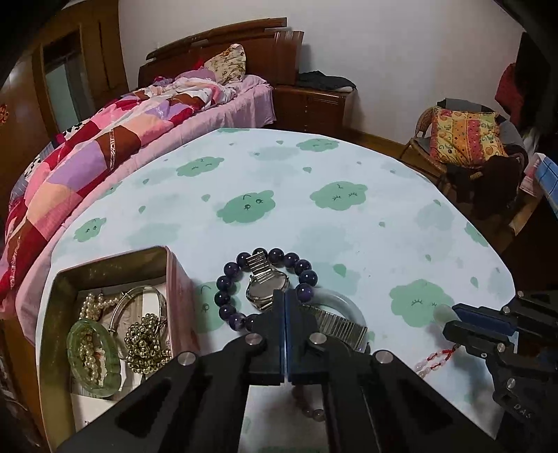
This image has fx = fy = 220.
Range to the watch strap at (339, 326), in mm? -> It's about 132 mm away.
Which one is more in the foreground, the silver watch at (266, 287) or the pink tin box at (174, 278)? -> The nearer one is the pink tin box.
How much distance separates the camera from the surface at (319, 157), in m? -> Looks like 0.290 m.
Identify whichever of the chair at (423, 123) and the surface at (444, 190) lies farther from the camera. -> That's the chair at (423, 123).
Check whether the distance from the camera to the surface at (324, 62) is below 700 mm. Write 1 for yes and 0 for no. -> 0
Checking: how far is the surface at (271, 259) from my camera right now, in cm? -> Somewhere near 18.4 cm.
